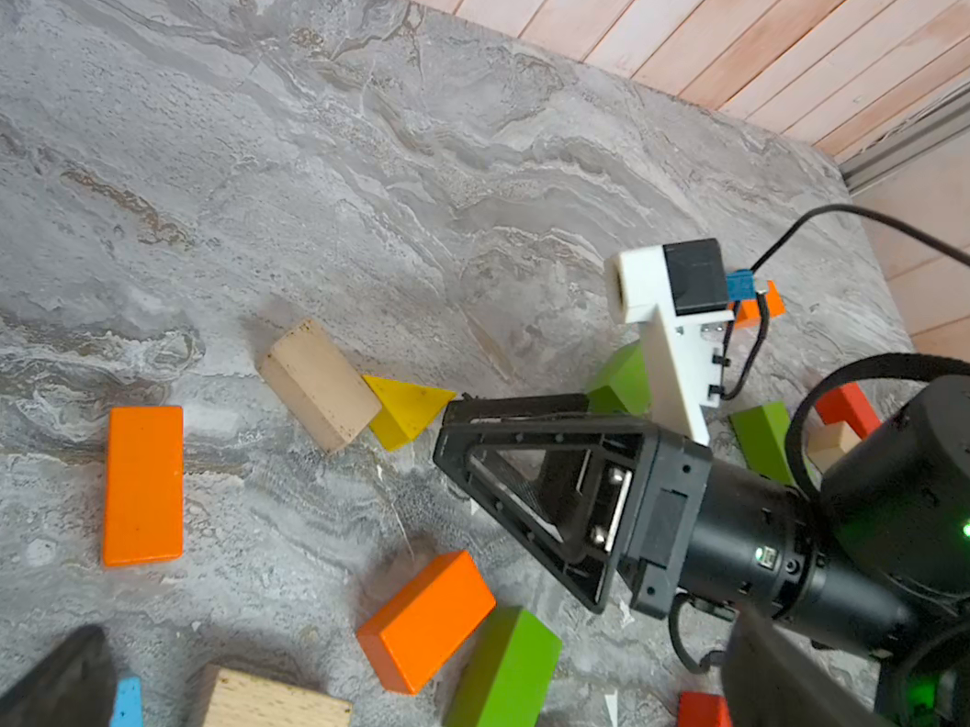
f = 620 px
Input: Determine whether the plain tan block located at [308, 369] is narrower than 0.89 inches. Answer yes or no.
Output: no
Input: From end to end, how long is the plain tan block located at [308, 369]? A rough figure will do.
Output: 2 inches
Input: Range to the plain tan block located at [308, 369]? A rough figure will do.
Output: 12 inches
